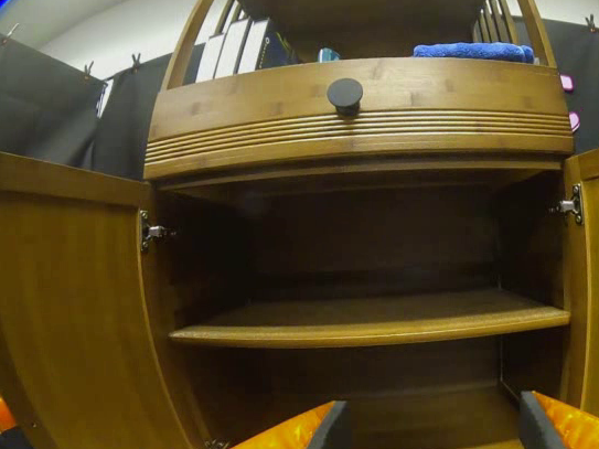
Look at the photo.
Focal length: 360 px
Please tell me the depth of the wooden shoe cabinet at (361,117) as seen from the camera.
around 0.414 m
How far is the blue cloth at (474,51) from where the picture was taken?
around 0.419 m
Distance from the bare inner shelf at (372,319) to the blue cloth at (474,51)?
around 0.481 m
Find how much deeper the surface at (355,23) is than the bare inner shelf at (372,319) in this image.
around 0.312 m
From this vantage point, how far off is the surface at (425,325)?
around 0.412 m
For this photo, is the surface at (291,223) or the surface at (181,64) closer to the camera?
the surface at (181,64)
Which of these two is further from the camera: the surface at (453,381), the surface at (418,131)?
the surface at (453,381)
